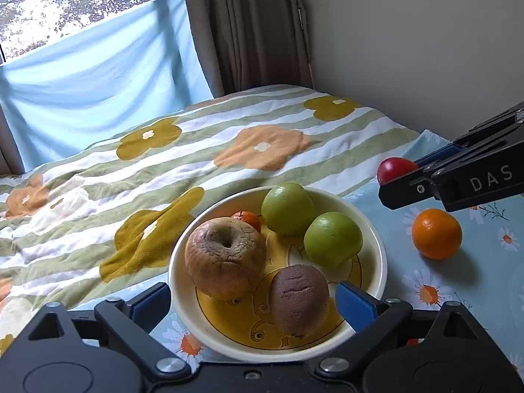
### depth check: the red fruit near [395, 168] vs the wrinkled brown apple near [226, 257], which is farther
wrinkled brown apple

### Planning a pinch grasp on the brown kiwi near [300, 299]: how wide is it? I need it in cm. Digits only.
4.8

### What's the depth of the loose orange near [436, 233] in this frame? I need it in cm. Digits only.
22.7

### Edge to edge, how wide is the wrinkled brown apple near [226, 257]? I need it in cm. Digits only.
6.7

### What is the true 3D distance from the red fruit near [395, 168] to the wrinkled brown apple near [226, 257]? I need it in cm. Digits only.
14.0

